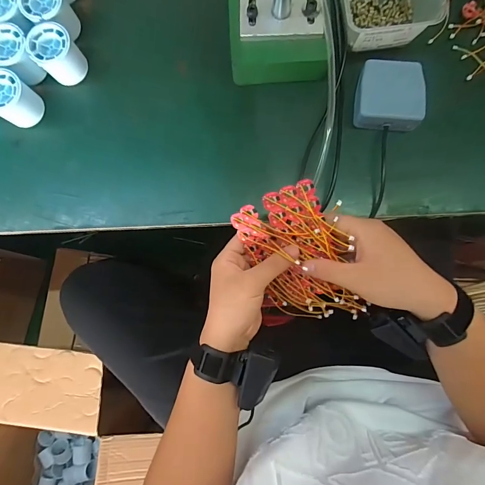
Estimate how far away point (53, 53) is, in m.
0.41
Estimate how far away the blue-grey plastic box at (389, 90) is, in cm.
41.5
